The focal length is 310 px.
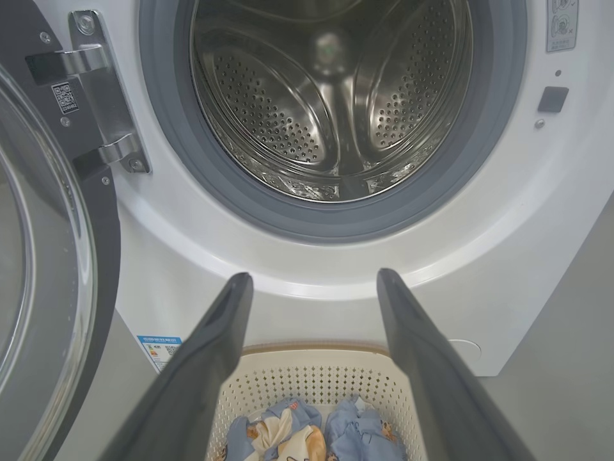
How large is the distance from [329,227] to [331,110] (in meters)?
0.319

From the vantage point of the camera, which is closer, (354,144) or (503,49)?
(503,49)

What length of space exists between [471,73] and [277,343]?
15.69 inches

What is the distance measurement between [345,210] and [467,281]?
17.4 centimetres

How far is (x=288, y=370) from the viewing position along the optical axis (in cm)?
46.7

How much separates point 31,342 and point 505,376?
2.078ft

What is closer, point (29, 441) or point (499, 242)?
point (29, 441)

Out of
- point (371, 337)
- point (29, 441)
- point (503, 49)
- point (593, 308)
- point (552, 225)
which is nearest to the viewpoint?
point (29, 441)

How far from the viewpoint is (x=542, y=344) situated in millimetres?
565

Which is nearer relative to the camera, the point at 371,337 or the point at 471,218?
the point at 471,218

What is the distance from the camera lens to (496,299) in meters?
0.396

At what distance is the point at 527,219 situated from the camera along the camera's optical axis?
0.320m

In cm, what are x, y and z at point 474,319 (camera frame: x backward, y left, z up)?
(-42.0, -22.9, -12.2)

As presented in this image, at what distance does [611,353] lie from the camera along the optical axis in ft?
1.765

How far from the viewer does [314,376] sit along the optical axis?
0.474 meters

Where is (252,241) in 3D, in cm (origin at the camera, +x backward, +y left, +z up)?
(-38.1, 6.5, -1.3)

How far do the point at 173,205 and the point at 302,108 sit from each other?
35.2 centimetres

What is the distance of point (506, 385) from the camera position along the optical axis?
0.510m

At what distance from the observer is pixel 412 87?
0.578m

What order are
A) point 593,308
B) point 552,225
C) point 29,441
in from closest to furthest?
point 29,441 < point 552,225 < point 593,308

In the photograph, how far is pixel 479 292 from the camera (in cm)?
38.8

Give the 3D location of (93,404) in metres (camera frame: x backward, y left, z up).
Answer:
(-0.515, 0.343, -0.280)

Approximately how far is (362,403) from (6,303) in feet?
1.441
